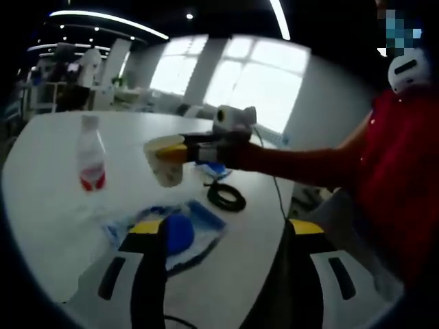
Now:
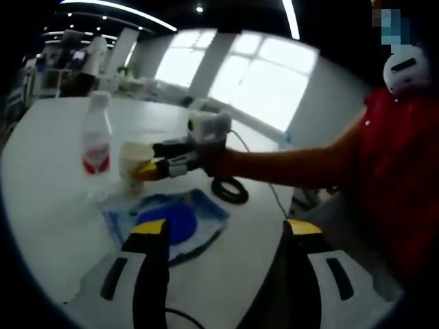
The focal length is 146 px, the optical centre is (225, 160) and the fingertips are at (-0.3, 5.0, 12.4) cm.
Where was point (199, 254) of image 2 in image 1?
[197, 263]
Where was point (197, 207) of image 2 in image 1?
[194, 217]
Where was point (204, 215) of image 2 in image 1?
[200, 225]
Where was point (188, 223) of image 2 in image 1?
[185, 234]
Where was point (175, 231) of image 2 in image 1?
[173, 240]
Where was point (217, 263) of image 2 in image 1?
[215, 271]
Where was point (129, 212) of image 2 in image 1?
[127, 224]
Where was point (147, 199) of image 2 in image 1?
[145, 212]
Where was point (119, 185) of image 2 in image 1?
[116, 200]
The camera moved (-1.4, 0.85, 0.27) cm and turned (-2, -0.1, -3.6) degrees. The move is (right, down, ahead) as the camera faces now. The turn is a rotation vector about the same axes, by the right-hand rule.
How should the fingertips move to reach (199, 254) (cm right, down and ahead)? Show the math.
In image 1: (197, 263)
Lens distortion: too large to triangulate
Estimated depth ≈ 19.0 cm
Right of the camera ≈ -4.1 cm
Down from the camera ≈ 14.6 cm
Offset = (right, down, depth) - fingertips = (-4.1, 14.6, 19.0) - (-0.3, 5.0, 12.4) = (-3.8, 9.6, 6.6) cm
Would the fingertips close on that exact spot? no
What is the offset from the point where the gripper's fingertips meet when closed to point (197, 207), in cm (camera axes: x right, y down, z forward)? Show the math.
In image 1: (194, 217)
Lens distortion: small
With the camera's turn undone = (194, 217) rotated by (2, 0.1, 3.6) degrees = (191, 209)
Disparity in x = 191 - 197 = -6 px, too small to triangulate
Estimated depth ≈ 27.7 cm
Right of the camera ≈ -5.5 cm
Down from the camera ≈ 9.3 cm
Offset = (right, down, depth) - fingertips = (-5.5, 9.3, 27.7) - (-0.3, 5.0, 12.4) = (-5.2, 4.3, 15.3) cm
Would the fingertips close on that exact spot? no
